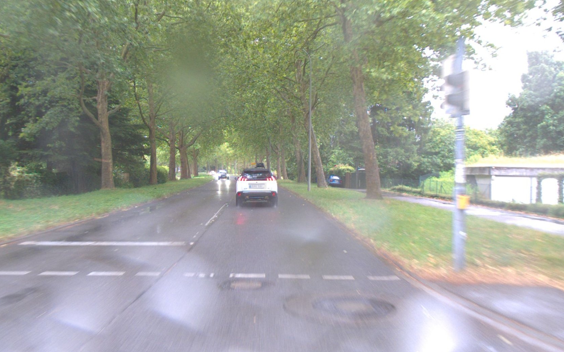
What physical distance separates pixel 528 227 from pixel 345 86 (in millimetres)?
25689

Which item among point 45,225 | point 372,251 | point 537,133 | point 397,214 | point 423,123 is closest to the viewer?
point 372,251

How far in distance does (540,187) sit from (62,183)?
34160 mm

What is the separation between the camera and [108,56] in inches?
913

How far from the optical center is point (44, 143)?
4135 centimetres

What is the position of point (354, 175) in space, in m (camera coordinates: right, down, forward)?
(7.98, -0.07, 59.67)

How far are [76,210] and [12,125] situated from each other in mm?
28431

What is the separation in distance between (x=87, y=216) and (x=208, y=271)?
31.2 ft

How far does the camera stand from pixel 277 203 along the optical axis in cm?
2214

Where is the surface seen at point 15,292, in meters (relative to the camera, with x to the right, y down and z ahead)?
(-3.28, 1.37, 6.74)

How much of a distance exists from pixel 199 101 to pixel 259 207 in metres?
33.6

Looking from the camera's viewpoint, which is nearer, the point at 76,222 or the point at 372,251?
the point at 372,251

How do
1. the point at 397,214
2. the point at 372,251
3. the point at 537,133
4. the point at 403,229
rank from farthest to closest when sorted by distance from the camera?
the point at 537,133, the point at 397,214, the point at 403,229, the point at 372,251

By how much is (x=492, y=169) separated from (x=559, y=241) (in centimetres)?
2915

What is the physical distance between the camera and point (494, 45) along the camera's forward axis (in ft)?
69.1

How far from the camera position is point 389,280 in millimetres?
7760

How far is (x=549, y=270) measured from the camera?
7.68m

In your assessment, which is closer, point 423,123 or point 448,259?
point 448,259

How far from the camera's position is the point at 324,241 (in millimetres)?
11710

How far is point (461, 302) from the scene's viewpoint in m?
6.63

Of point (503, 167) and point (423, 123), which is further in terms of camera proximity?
point (423, 123)

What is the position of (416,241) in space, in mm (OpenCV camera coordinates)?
(2578, 1209, 10504)

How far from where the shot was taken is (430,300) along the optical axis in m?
6.65
